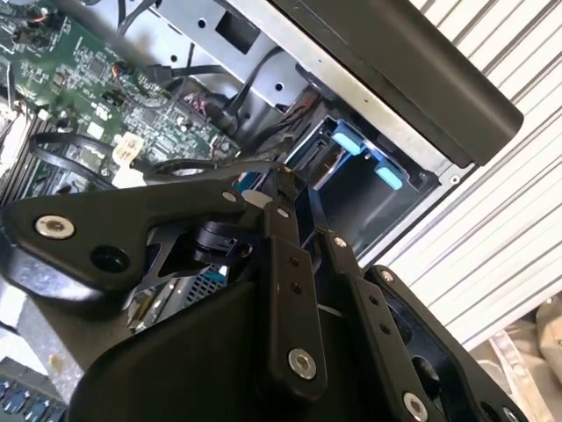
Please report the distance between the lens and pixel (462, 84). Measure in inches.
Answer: Pixel (462, 84) sits 6.2 inches from the camera.
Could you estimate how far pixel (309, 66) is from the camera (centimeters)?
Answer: From the viewpoint of this photo, pixel (309, 66) is 15.7 centimeters away.
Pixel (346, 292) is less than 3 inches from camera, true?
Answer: No
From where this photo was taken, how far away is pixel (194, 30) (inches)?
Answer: The z-distance from the camera to pixel (194, 30) is 8.5 inches.
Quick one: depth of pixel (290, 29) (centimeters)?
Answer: Along the camera's viewing axis, pixel (290, 29) is 15.1 centimeters out.
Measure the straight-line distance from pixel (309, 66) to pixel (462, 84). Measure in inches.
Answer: The direct distance between pixel (309, 66) and pixel (462, 84) works out to 2.8 inches.
